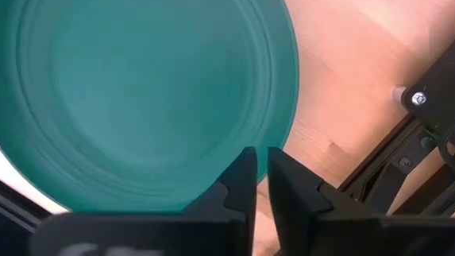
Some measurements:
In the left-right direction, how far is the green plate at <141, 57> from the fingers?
4 inches left
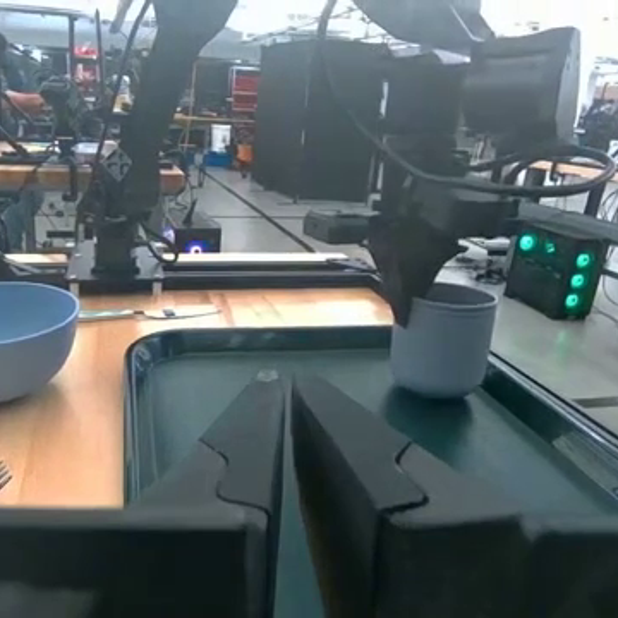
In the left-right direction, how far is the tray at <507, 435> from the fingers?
9 inches right
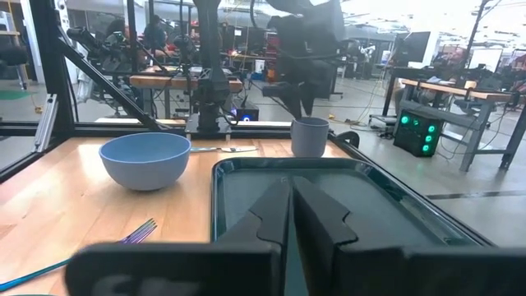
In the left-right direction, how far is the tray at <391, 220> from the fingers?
8 inches right
